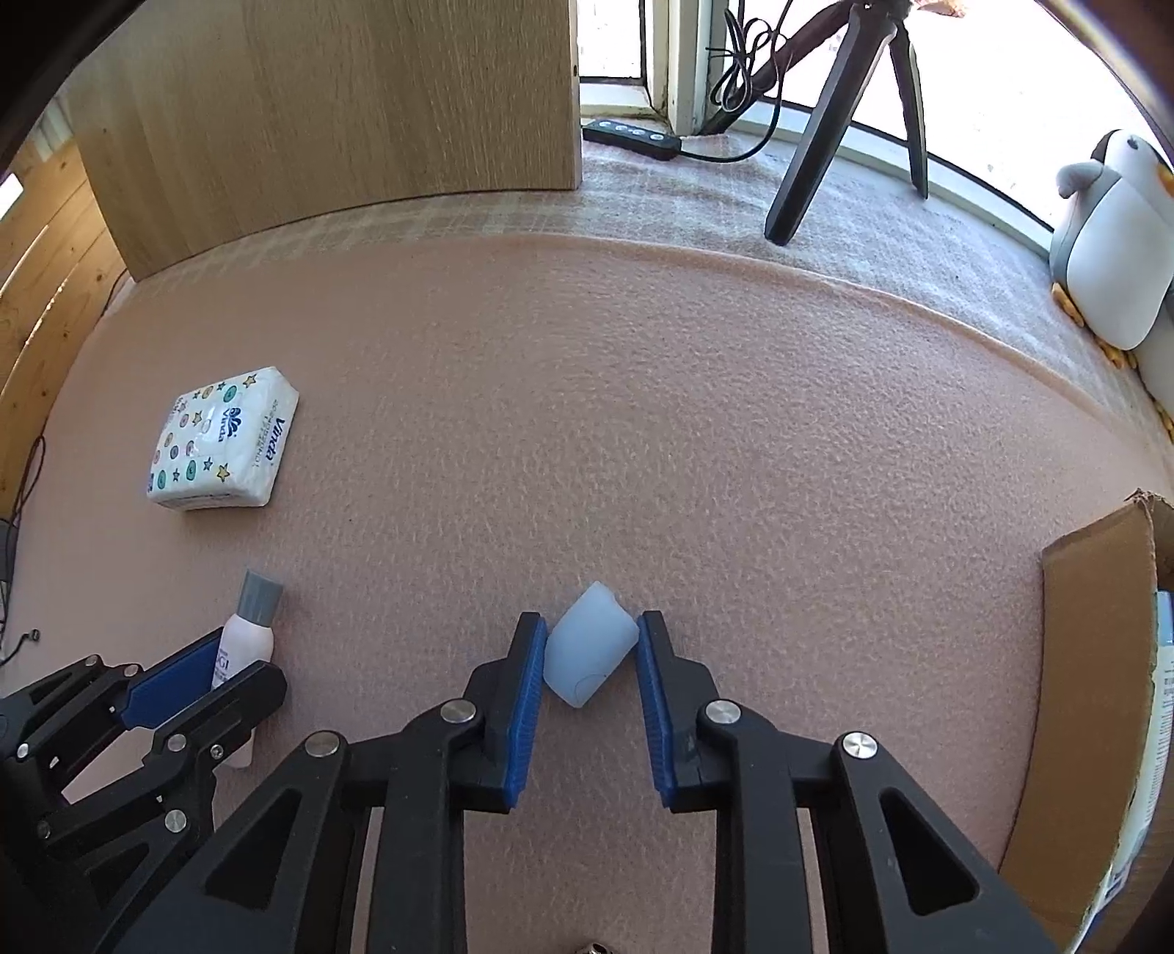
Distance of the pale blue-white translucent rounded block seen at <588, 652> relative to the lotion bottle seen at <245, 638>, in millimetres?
The lotion bottle seen at <245, 638> and the pale blue-white translucent rounded block seen at <588, 652> sit about 114 millimetres from each other.
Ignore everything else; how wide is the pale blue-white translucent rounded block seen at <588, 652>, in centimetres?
In reality, the pale blue-white translucent rounded block seen at <588, 652> is 2.0 centimetres wide.
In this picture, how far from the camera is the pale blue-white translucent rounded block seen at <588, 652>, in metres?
The pale blue-white translucent rounded block seen at <588, 652> lies at roughly 0.117 metres from the camera.
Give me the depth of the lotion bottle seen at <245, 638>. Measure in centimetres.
From the lens, the lotion bottle seen at <245, 638> is about 11.4 centimetres away.
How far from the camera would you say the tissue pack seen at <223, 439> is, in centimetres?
The distance from the camera to the tissue pack seen at <223, 439> is 13.1 centimetres.
